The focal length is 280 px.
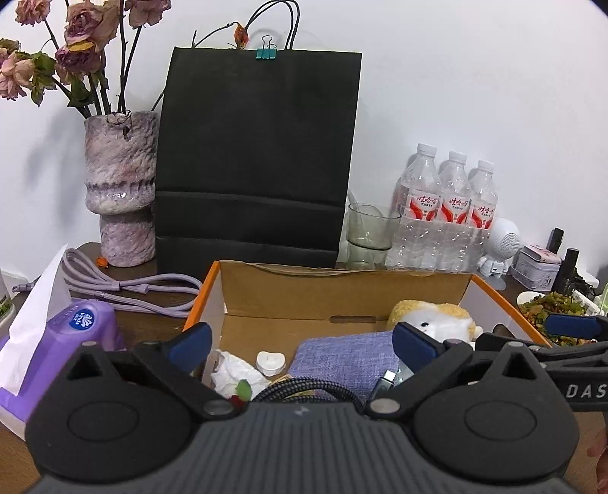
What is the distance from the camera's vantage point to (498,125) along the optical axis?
41.0 centimetres

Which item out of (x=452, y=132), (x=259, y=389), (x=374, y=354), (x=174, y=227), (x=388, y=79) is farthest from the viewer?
(x=452, y=132)

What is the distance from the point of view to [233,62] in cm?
29.6

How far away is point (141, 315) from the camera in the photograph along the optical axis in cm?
29.9

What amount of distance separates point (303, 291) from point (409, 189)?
244mm

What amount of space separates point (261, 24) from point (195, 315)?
445 mm

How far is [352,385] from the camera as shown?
189mm

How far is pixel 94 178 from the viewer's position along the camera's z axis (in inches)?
12.55

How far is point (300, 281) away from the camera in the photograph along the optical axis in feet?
1.029

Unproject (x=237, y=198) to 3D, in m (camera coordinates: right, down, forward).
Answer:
(-0.083, -0.072, 0.354)

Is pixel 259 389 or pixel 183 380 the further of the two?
pixel 259 389

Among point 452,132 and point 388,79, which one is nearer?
point 388,79

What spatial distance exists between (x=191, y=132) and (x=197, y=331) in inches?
11.33

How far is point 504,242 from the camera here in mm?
431

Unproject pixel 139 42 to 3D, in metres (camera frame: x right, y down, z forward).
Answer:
(-0.292, -0.380, 0.338)

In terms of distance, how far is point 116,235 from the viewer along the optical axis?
37.2cm

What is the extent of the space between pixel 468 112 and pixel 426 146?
0.133 metres

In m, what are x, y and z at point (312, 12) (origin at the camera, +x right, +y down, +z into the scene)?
(0.016, -0.395, 0.338)

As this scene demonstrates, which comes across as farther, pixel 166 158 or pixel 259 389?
pixel 166 158

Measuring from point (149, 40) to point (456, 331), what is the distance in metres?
0.611

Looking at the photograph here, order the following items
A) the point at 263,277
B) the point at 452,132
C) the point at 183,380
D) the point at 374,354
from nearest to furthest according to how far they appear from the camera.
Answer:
the point at 183,380 < the point at 374,354 < the point at 263,277 < the point at 452,132

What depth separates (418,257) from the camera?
466 mm

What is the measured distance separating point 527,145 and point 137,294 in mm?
750
